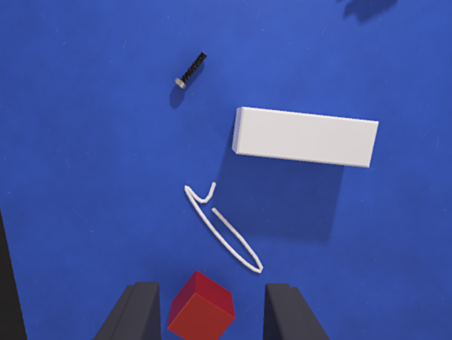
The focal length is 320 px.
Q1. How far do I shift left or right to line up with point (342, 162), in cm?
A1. Right: 9.9 cm

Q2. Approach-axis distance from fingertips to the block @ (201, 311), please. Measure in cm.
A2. 14.8 cm

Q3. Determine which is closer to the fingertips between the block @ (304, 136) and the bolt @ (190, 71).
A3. The block

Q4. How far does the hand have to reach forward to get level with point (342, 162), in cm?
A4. 15.2 cm

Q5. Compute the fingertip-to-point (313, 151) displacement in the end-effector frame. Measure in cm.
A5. Right: 7.6 cm, up: 3.6 cm, forward: 15.2 cm

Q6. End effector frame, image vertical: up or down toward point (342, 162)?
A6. Up

